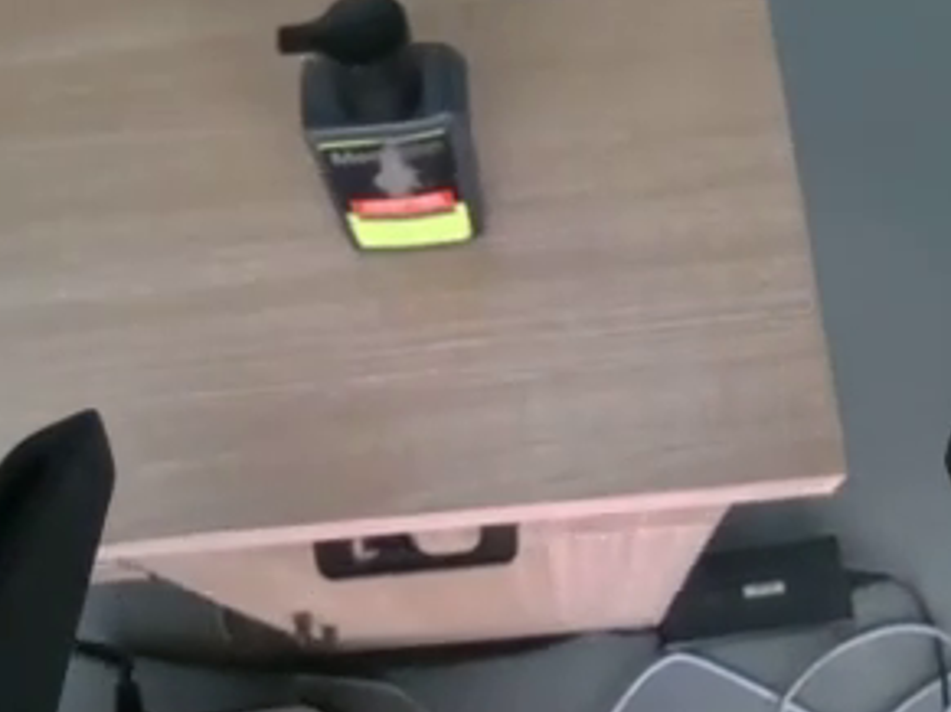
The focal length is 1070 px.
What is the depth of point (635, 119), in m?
0.498
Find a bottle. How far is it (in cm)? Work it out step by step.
Location: (383, 86)
Edge pixels: (307, 146), (467, 100)
Size in pixels = sqrt((467 - 307)**2 + (146 - 100)**2) = 166 px
True size ~ 6.2 cm
Depth = focal length * true size / size in pixels = 1070 * 6.2 / 166 = 40.0 cm
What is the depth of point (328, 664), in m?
1.173
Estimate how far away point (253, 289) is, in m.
0.493
